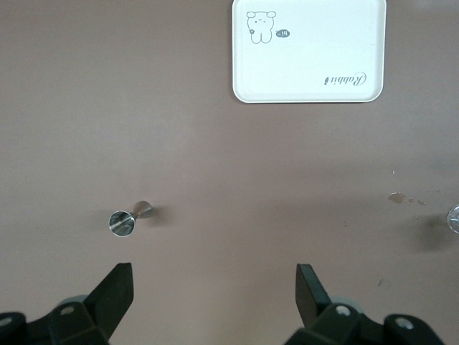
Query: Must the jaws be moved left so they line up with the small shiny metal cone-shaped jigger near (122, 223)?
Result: Yes.
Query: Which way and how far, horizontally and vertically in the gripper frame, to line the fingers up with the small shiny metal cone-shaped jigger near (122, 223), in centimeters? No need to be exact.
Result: Go 19 cm left and 5 cm down.
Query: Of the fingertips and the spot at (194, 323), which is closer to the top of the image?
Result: The fingertips are closer to the top edge than the spot at (194, 323).
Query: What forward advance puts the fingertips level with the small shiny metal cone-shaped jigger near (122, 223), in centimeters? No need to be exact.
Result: Close to 33 cm.
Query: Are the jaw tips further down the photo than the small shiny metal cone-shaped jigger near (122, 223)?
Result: Yes.
